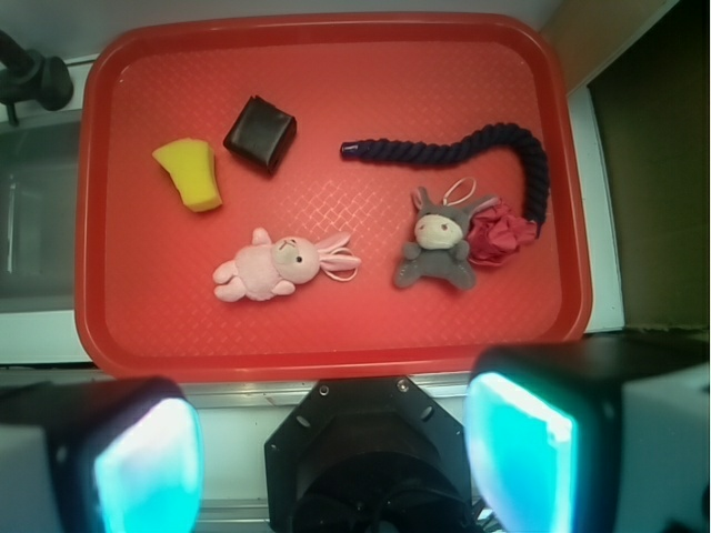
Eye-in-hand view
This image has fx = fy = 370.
Measure the width of the black box from the image. In cm, please.
Answer: 4.5 centimeters
Please give distance of the red tray @ (334, 353) from the pink plush @ (272, 267). In cm, please.
Answer: 8.4 centimeters
How wide does the hand have to open to take the yellow sponge? In cm, please.
Answer: 3.5 centimeters
How long does the yellow sponge measure from end to end? In cm, please.
Answer: 6.0 centimeters
